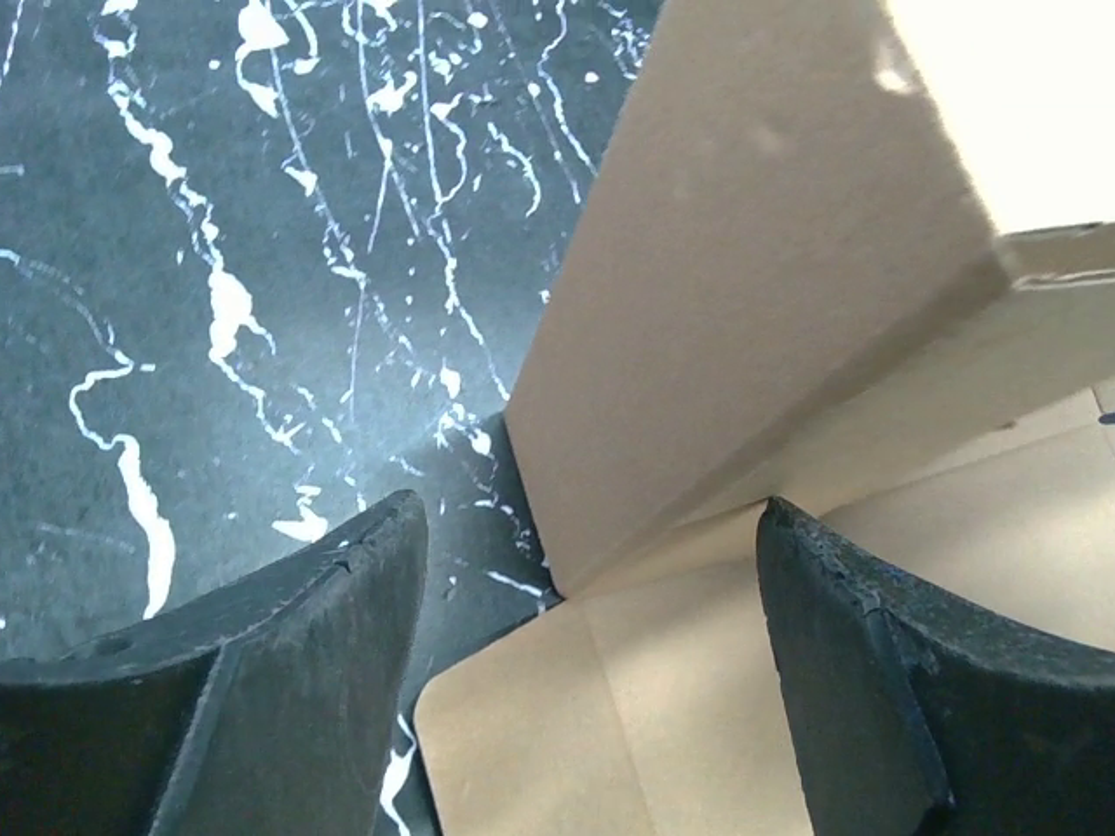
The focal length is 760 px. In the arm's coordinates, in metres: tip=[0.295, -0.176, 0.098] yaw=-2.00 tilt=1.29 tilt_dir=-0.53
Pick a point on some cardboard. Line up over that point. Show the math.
Cardboard: pixel (863, 277)
Going straight down, the gripper lands at: (499, 586)
Offset right in the image ≈ 0.006 m
Offset up in the image ≈ 0.007 m
Image right, in the arm's axes = (cos(yaw), sin(yaw)) = (cos(-2.00), sin(-2.00)) = (-0.416, -0.909)
Image up, in the arm's axes = (-sin(yaw), cos(yaw)) = (0.909, -0.416)
Move = offset right × image right + offset up × image up = 0.006 × (-0.416, -0.909) + 0.007 × (0.909, -0.416) = (0.004, -0.008) m
New position = tip + move = (0.295, -0.176) + (0.004, -0.008) = (0.299, -0.184) m
Length of the move = √(0.004² + (-0.008)²) = 0.009 m
Lined up already (within 0.02 m)? 0.009 < 0.02, so yes
